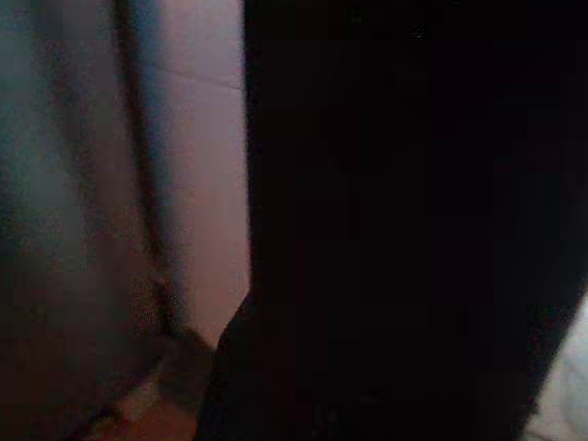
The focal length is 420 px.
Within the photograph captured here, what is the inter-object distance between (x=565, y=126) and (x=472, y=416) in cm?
4.3

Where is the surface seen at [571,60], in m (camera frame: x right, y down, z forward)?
(0.034, -0.020, 0.051)

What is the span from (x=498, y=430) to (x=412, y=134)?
1.80 inches

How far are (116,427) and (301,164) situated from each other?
1028 millimetres

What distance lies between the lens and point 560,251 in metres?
0.056

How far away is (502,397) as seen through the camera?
61 millimetres

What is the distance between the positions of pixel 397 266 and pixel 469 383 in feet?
0.070

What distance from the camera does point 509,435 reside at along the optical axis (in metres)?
0.063

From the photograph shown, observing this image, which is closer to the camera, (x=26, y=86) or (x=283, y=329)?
(x=283, y=329)

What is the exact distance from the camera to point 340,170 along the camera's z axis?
55 mm

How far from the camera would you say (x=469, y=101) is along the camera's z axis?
5.2 centimetres

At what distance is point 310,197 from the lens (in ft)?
0.183

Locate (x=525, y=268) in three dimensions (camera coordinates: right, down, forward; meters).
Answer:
(0.031, 0.007, 0.056)

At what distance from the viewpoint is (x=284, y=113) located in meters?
0.054

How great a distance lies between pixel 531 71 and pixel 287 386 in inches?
2.11

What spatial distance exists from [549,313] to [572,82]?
1.21 inches

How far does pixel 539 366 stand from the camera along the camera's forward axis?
6.0cm

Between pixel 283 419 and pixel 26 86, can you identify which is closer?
pixel 283 419

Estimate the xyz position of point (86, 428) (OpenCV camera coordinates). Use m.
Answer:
(-0.428, 0.428, 0.866)

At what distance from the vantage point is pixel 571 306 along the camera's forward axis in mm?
59

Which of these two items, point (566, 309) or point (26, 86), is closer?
point (566, 309)
